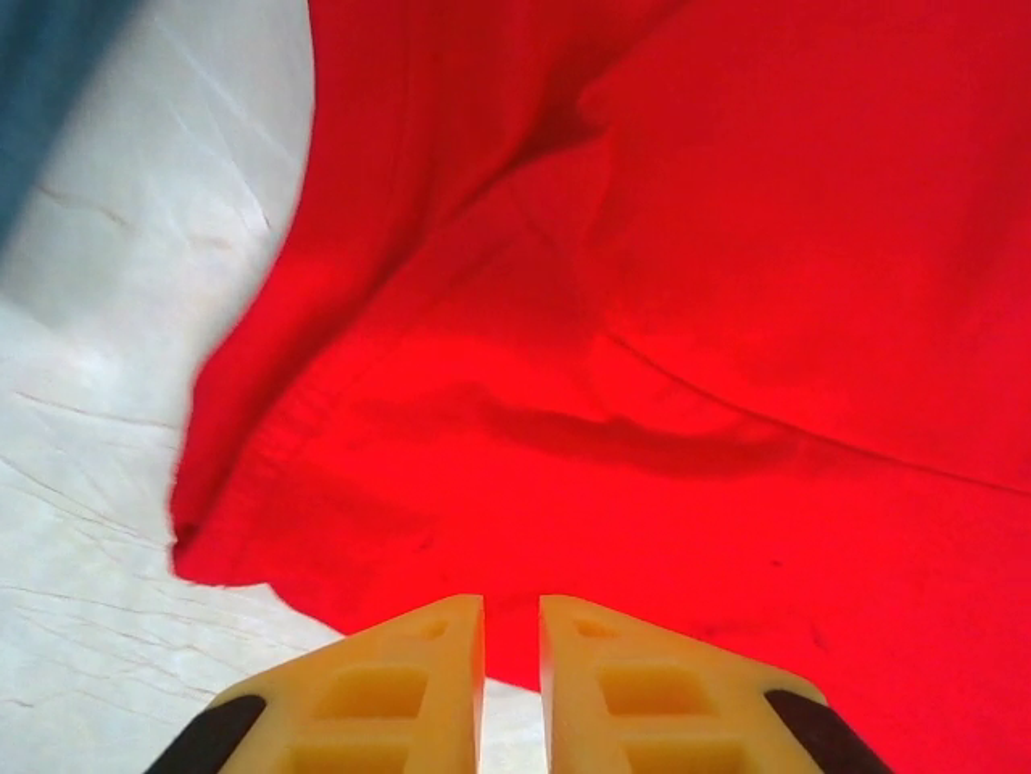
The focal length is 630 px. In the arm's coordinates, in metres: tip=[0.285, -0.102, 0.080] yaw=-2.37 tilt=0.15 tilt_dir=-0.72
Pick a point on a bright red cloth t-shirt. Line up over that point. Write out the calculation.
Bright red cloth t-shirt: pixel (638, 318)
Spot straight below the gripper: (512, 457)
Offset right in the picture ≈ 0.028 m
Offset up in the picture ≈ 0.034 m
Picture right, in the arm's axes = (cos(yaw), sin(yaw)) = (cos(-2.37), sin(-2.37)) = (-0.717, -0.697)
Picture up, in the arm's axes = (-sin(yaw), cos(yaw)) = (0.697, -0.717)
Move = offset right * picture right + offset up * picture up = 0.028 * (-0.717, -0.697) + 0.034 * (0.697, -0.717) = (0.004, -0.044) m
Goal = tip + move = (0.285, -0.102) + (0.004, -0.044) = (0.289, -0.146) m
Length of the move = sqrt(0.004^2 + (-0.044)^2) = 0.044 m
Lined up already (within 0.02 m)? 0.044 >= 0.02, so no
